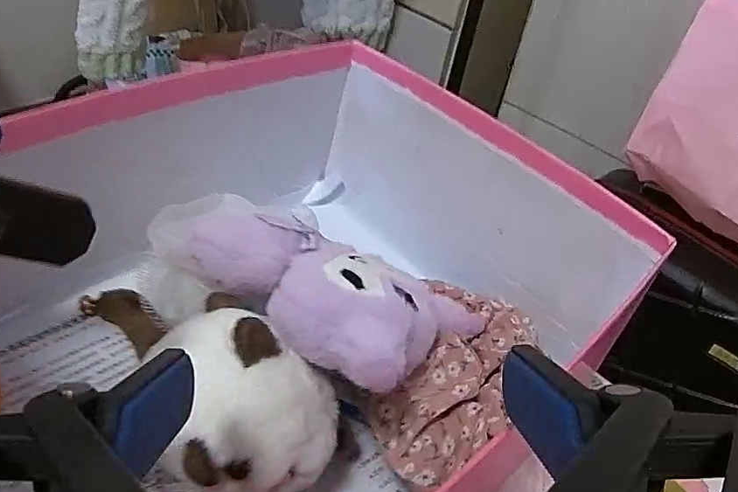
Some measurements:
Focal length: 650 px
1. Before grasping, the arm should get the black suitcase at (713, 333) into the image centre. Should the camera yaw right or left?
right
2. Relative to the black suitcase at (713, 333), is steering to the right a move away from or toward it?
toward
